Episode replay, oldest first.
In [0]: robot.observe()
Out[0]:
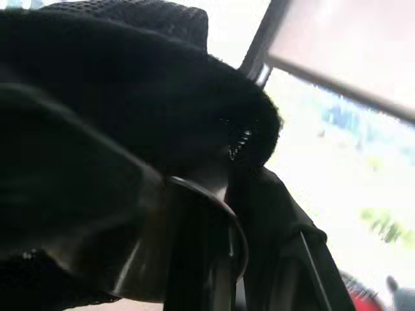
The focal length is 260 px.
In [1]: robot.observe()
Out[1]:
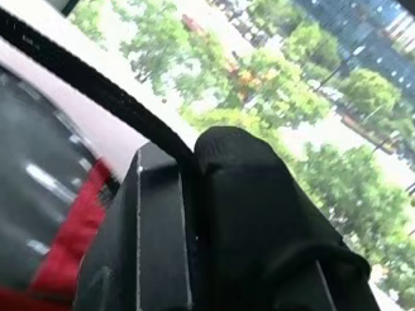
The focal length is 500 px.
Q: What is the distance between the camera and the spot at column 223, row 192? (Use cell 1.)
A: 7 centimeters
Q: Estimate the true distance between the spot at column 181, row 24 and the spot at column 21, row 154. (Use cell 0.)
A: 7 centimeters
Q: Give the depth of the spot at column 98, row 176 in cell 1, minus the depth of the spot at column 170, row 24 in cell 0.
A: 26 centimeters
